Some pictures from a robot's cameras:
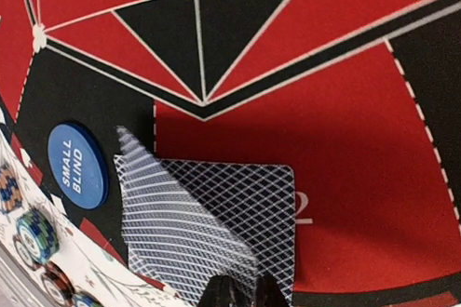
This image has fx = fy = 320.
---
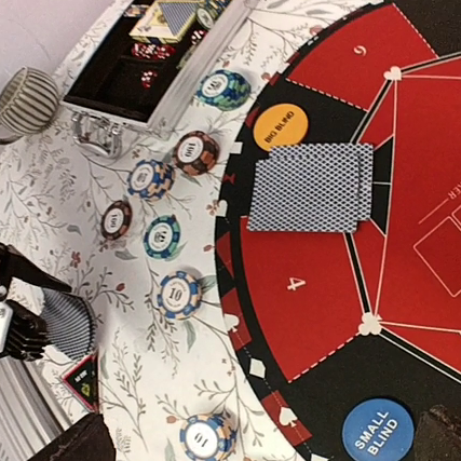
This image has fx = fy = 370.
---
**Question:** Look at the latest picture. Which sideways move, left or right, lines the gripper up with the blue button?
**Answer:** right

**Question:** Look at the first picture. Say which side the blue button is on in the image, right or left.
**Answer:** left

